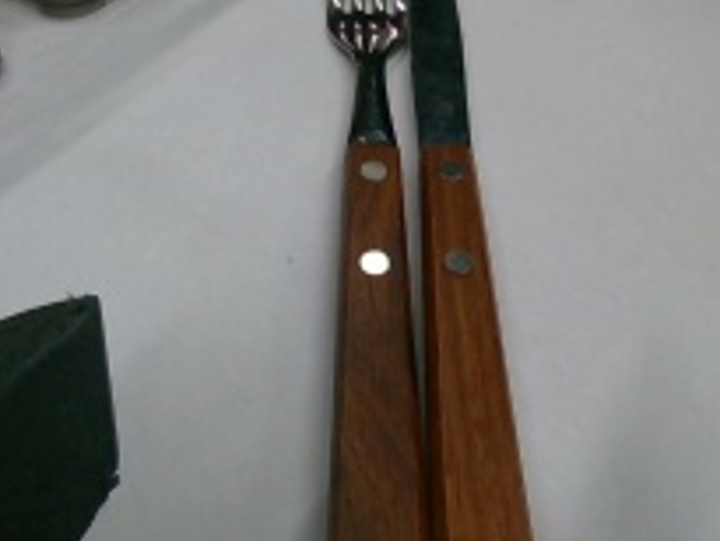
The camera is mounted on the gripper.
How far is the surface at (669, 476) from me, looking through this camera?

13.8 centimetres

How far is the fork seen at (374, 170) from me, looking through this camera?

17.3 centimetres

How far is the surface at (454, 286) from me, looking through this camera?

15.2 centimetres

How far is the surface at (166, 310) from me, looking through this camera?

16.0 centimetres

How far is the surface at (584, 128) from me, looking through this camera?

19.9 centimetres

